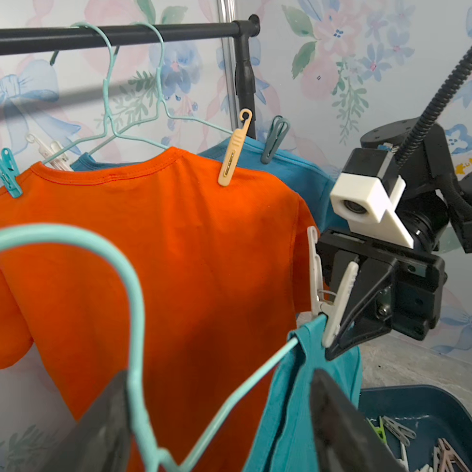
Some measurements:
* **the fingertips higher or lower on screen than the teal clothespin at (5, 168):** lower
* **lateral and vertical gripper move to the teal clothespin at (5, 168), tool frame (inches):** 10 to the left, then 2 down
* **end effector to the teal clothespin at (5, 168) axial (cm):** 28
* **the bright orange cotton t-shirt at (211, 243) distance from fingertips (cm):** 29
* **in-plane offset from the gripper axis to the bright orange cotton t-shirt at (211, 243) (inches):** 1 to the left, then 5 down
